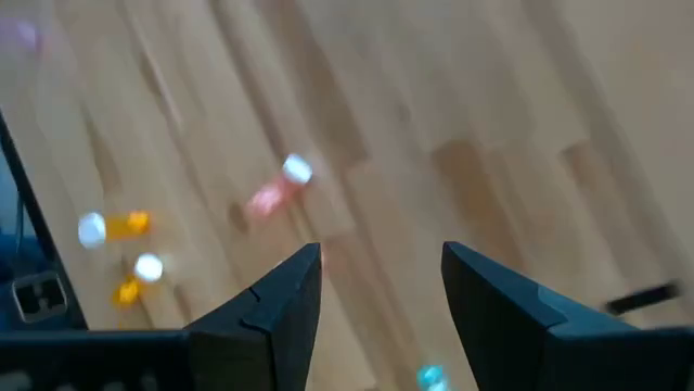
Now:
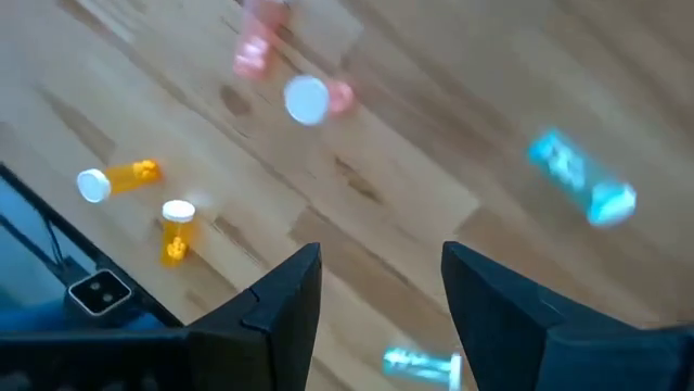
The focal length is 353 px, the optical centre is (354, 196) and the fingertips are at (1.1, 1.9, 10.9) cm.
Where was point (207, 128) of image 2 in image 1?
[205, 223]
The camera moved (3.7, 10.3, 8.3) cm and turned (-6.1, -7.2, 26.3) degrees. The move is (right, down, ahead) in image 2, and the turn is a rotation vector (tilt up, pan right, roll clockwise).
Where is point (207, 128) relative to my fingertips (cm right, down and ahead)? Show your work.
In image 1: (205, 223)
Lens distortion: small
With the camera's turn undone = (205, 223) rotated by (6.1, 7.2, -26.3) degrees = (272, 237)
Parallax in y = 237 − 128 = 109 px
Pixels from centre = 237 − 196 = 41 px
Depth = (focal length × move down − pixels from centre × move ahead) ÷ parallax = (353 × 10.3 − 41 × 8.3) ÷ 109 = (3635.9 − 340.3) ÷ 109 = 3295.6 ÷ 109 = 30.2 cm
Right of the camera = (x − centre x) × depth ÷ focal length = (207 − 354) × 30.2 ÷ 353 = -12.6 cm
Down from the camera = (y − centre y) × depth ÷ focal length = (128 − 196) × 30.2 ÷ 353 = -5.8 cm
From the fingertips = (right, down, depth) − fingertips = (-12.6, -5.8, 30.2) − (1.1, 1.9, 10.9) = (-13.7, -7.7, 19.3) cm
Is that point where the fingertips would close? no
